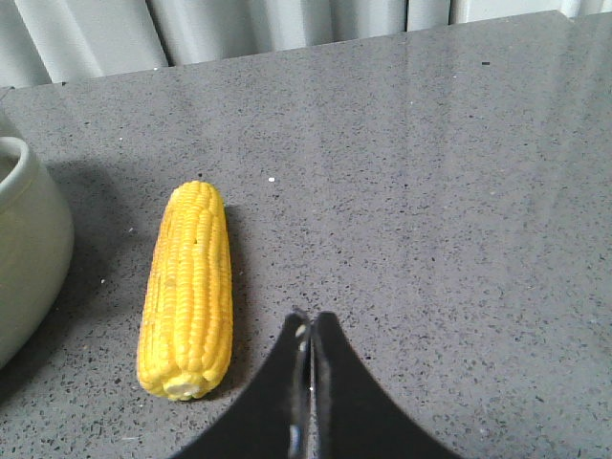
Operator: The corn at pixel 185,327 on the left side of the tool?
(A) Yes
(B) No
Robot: A
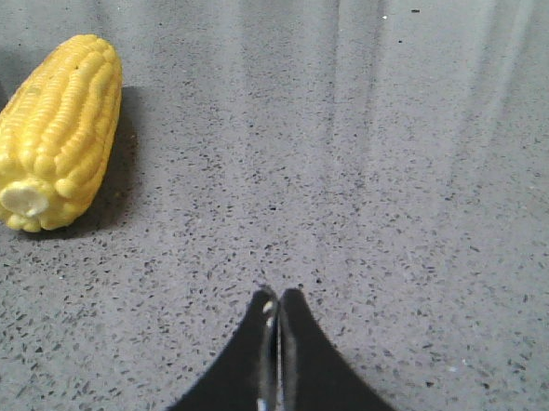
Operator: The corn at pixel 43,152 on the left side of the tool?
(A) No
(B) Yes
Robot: B
